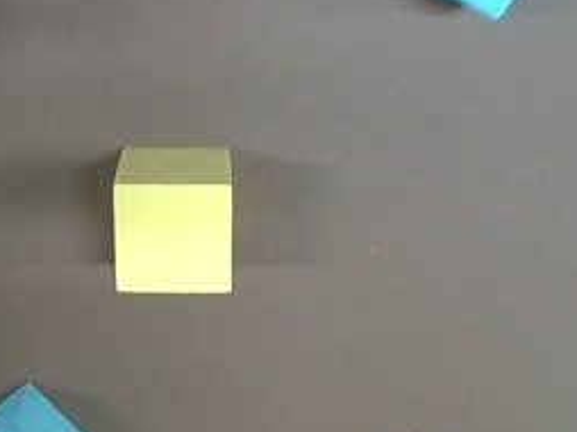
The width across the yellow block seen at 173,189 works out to six centimetres.
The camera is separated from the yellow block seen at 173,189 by forty-four centimetres.
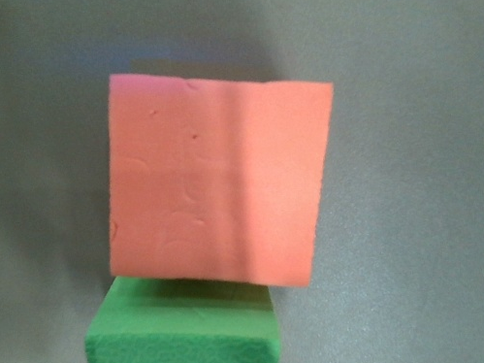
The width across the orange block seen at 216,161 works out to six centimetres.
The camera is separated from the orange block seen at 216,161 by eleven centimetres.
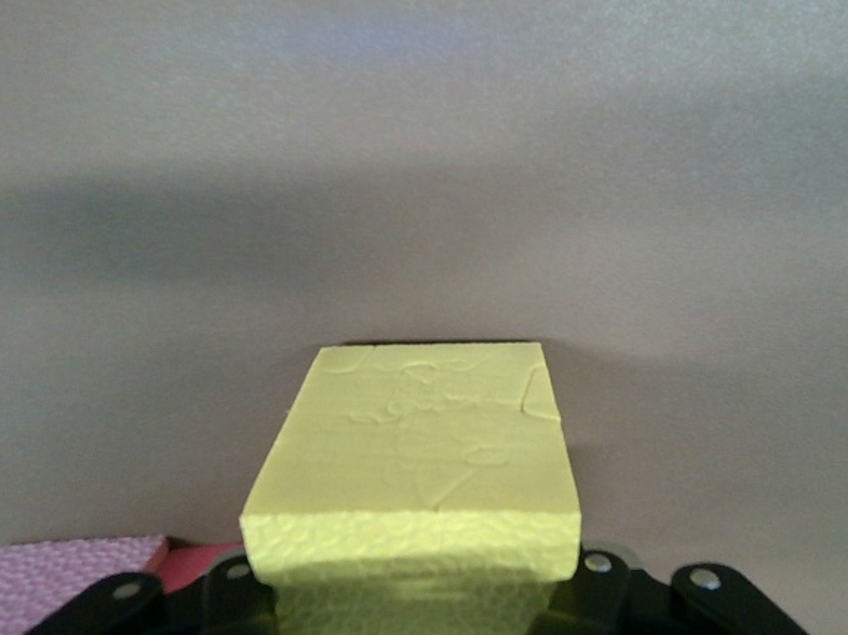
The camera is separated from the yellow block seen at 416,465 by eleven centimetres.
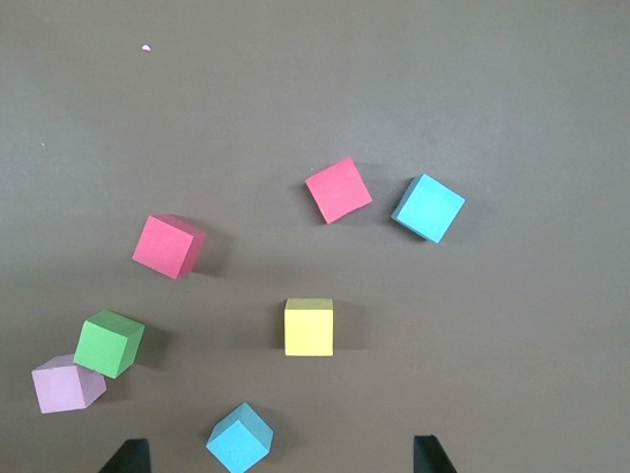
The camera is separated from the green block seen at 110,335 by fifty-six centimetres.
